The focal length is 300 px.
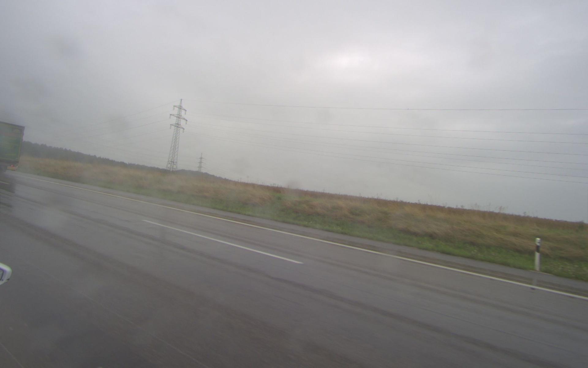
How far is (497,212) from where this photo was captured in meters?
19.8

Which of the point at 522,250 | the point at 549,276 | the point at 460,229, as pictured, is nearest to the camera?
the point at 549,276

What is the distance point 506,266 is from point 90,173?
38.3 metres

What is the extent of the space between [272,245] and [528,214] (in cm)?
1936

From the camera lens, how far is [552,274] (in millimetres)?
10402

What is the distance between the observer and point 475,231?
48.6 ft

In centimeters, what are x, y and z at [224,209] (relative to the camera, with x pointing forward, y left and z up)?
(1862, 440, -104)

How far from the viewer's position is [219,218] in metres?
13.3

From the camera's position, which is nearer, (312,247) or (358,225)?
(312,247)

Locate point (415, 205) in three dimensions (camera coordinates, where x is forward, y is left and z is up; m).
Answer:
(22.32, -8.86, -0.95)

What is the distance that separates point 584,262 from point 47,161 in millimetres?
34858

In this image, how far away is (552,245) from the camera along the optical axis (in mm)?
13179

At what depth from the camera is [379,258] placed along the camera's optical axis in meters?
8.50

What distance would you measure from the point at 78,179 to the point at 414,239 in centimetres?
2994

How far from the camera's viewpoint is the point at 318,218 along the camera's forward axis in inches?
712

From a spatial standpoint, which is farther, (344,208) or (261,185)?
(261,185)

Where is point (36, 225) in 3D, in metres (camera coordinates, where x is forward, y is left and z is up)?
(6.77, 5.80, -0.72)

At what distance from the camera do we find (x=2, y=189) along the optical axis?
23.0 meters

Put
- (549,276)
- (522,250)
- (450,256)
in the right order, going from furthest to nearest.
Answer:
(522,250) > (450,256) > (549,276)

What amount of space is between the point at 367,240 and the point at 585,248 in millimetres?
9245

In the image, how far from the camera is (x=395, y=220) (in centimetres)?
1672

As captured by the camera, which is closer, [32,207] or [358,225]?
[358,225]

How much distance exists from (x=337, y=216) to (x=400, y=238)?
414 cm
